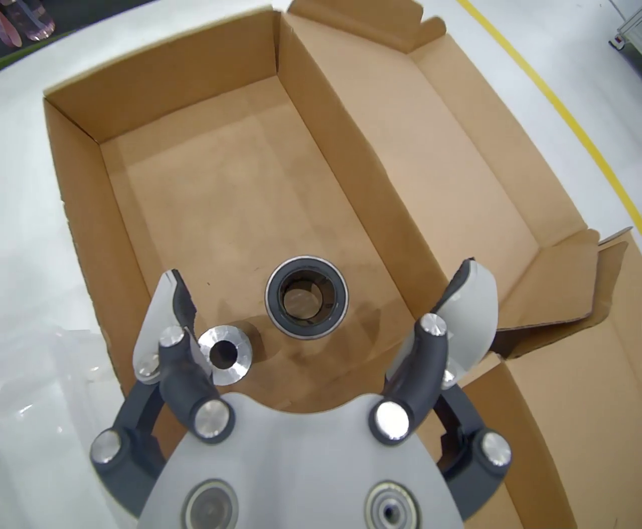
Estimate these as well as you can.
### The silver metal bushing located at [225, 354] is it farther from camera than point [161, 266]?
No

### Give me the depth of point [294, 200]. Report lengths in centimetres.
23.2 cm

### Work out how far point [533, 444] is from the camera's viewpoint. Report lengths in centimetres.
14.6 cm

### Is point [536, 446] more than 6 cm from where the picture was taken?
Yes

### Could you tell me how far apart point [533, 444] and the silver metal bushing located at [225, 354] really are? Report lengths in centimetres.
22.3 cm

